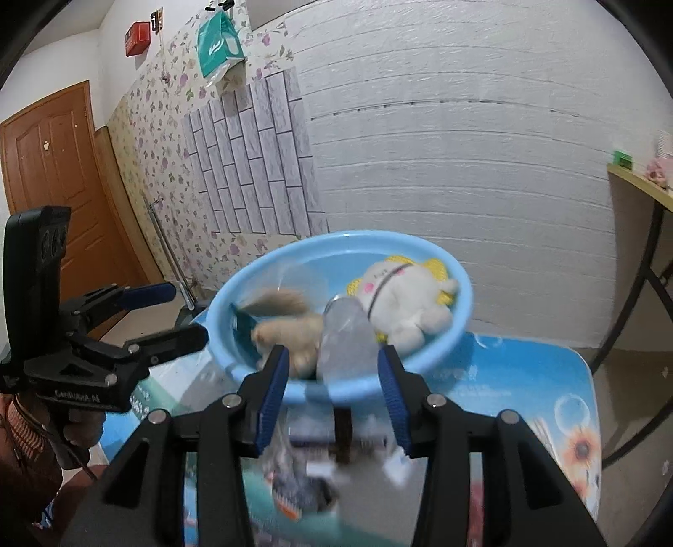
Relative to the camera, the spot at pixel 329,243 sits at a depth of 35 cm.
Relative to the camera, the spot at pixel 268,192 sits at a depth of 89 cm.
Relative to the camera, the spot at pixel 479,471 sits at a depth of 14 cm.
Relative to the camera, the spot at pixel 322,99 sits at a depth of 60 cm.
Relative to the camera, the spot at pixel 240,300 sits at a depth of 28 cm.
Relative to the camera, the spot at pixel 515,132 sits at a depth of 44 cm.
